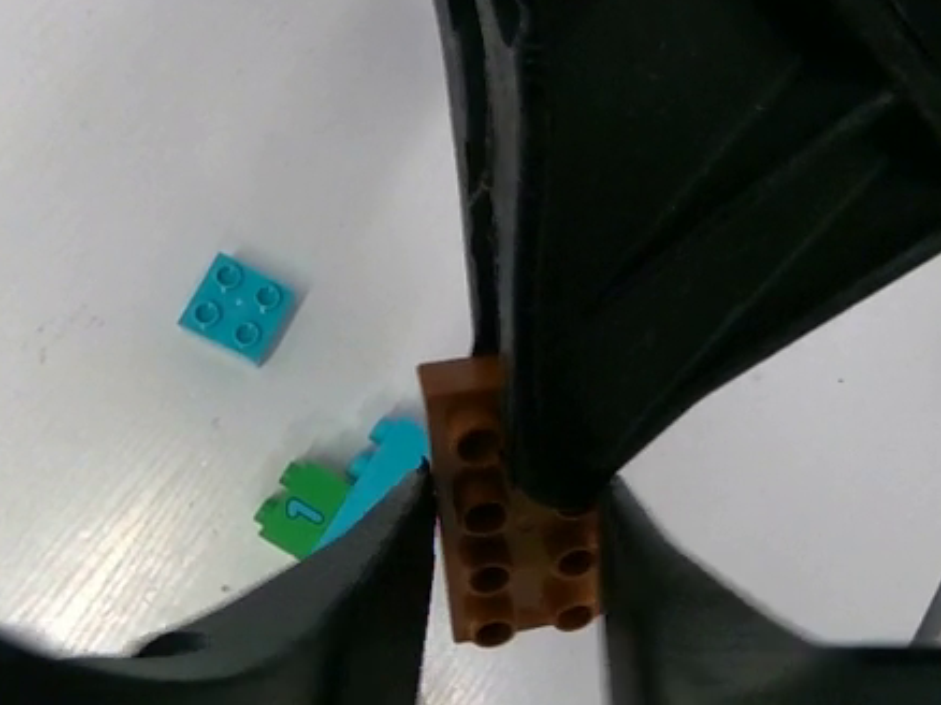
Between the brown lego near x=510, y=555 and the single teal lego near x=235, y=308, which is nearer the lens? -> the brown lego
Can you estimate how wide the single teal lego near x=235, y=308 actually is? In cm, please. -> 3.5 cm
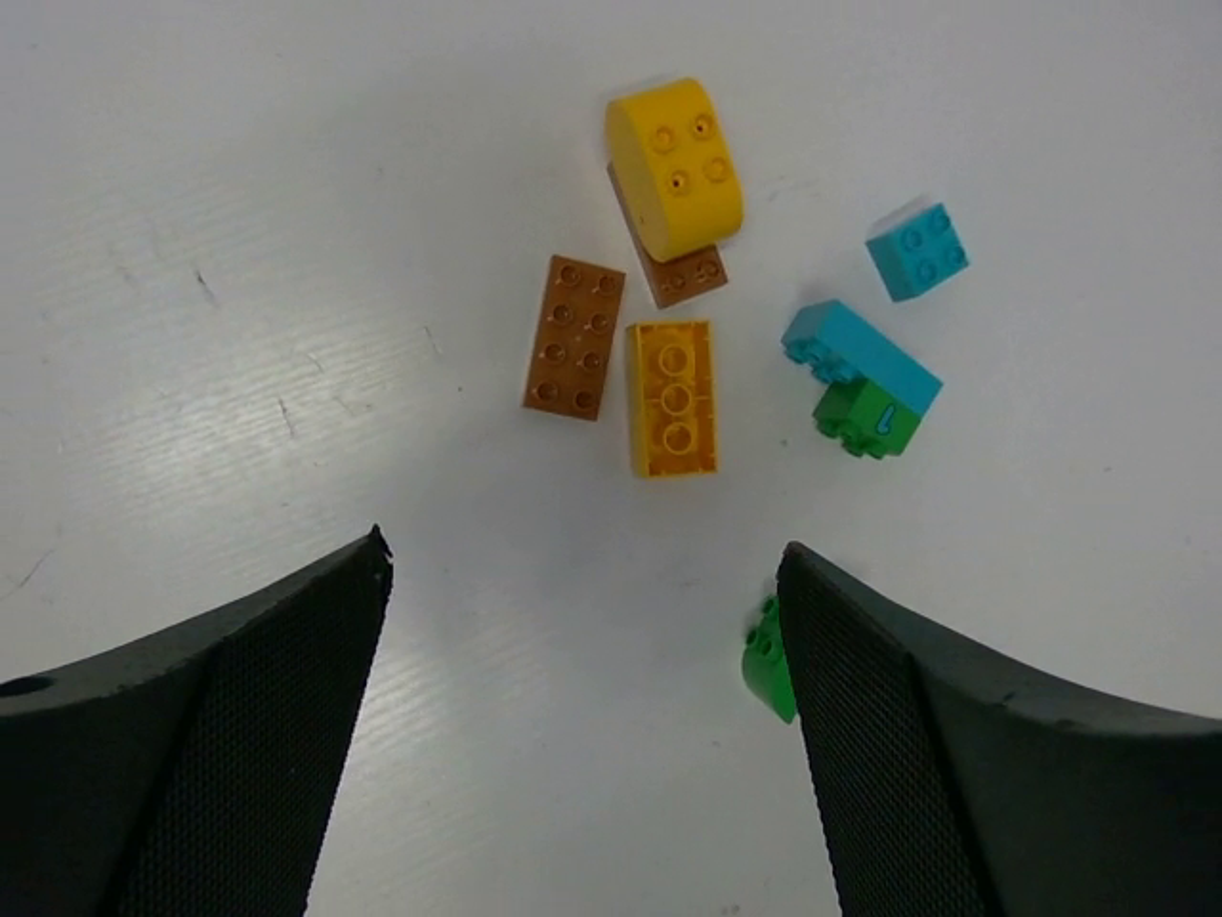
Can you estimate how wide the orange brick near x=673, y=398 actually is? In cm, please. -> 3.5 cm
